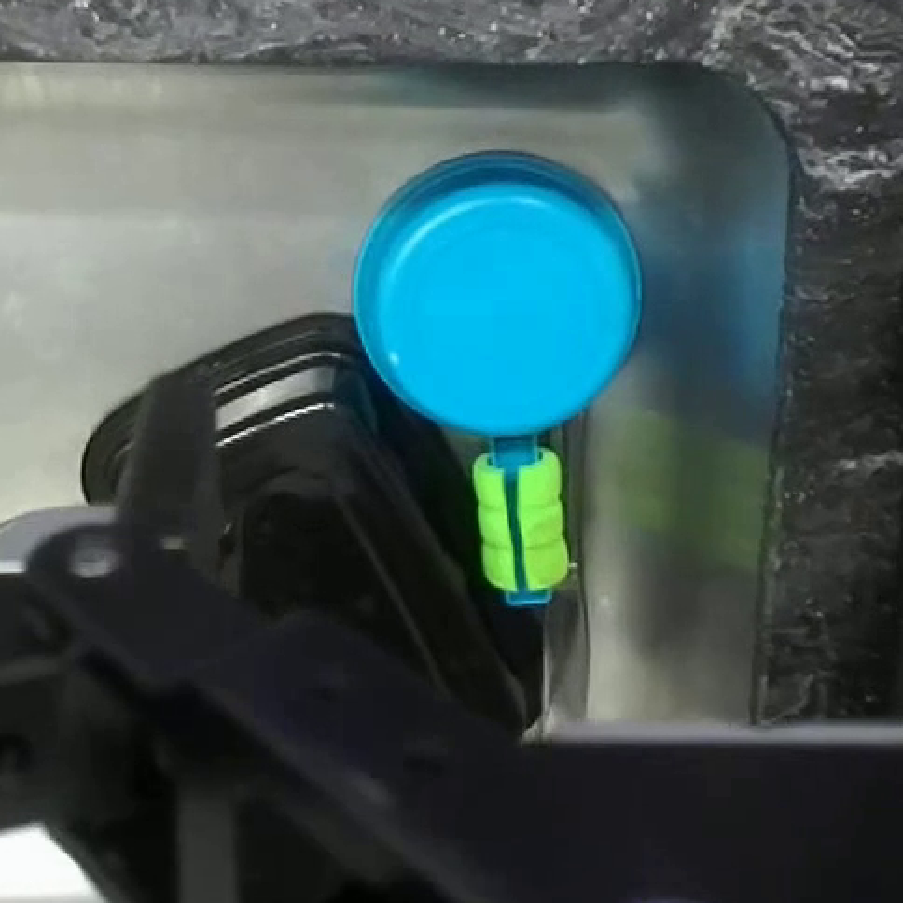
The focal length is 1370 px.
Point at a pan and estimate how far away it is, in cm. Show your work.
Position in the image: (497, 303)
Opposite edges: (358, 334), (592, 398)
Size in pixels = √((592 − 358)² + (398 − 334)²) = 243 px
Real size ≈ 9.7 cm
Depth = focal length × real size / size in pixels = 1370 × 9.7 / 243 = 54.7 cm
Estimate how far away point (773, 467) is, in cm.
45.4
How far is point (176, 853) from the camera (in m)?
0.101
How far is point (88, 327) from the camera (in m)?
0.582
